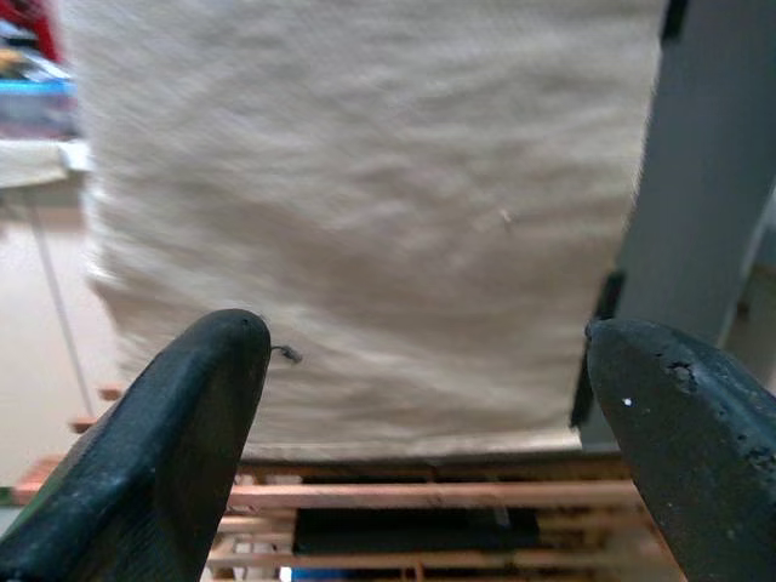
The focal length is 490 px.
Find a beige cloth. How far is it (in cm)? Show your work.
Location: (397, 176)
Endpoints: (91, 230), (620, 230)
Size in pixels = 620 - 91 = 529 px
True size ≈ 32.7 cm
Depth = focal length × true size / size in pixels = 490 × 32.7 / 529 = 30.3 cm
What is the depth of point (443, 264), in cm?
29.6
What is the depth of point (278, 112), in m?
0.269
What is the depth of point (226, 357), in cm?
7.7
